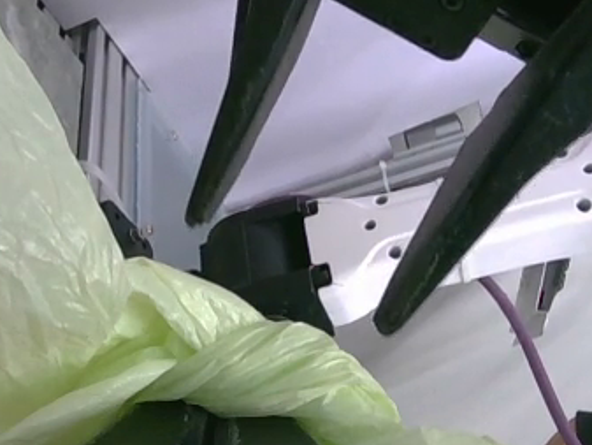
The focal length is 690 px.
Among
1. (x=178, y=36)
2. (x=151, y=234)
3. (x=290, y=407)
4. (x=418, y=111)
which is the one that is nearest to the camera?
(x=290, y=407)

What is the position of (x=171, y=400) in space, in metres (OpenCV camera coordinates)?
(-0.019, 0.027, 0.101)

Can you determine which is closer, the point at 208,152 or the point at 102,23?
the point at 208,152

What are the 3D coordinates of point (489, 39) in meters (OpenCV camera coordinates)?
(0.049, -0.046, 0.182)

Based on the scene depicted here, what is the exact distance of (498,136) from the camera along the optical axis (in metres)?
0.137

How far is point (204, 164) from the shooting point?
14.3cm

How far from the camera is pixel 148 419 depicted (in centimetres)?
9.3

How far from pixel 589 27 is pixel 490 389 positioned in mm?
1489

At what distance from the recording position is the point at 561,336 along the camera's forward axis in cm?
139.2

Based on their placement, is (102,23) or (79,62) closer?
(79,62)

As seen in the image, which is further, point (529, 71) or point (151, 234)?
point (151, 234)

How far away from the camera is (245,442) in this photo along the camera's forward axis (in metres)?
0.085

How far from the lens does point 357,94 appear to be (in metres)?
0.716

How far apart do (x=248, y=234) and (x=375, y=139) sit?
0.402 meters

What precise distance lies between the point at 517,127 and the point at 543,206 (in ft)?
0.873

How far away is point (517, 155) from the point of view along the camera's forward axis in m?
0.133

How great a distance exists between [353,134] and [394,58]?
0.106 metres

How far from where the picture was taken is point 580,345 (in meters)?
1.415

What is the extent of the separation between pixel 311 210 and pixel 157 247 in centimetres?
20.6

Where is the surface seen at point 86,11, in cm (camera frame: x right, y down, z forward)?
(-18.0, -18.1, 59.1)

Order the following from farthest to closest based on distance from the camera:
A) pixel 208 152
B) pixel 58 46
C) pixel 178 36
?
1. pixel 178 36
2. pixel 58 46
3. pixel 208 152

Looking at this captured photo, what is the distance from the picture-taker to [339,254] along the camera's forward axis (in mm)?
391

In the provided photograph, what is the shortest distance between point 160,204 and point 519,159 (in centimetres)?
50.6
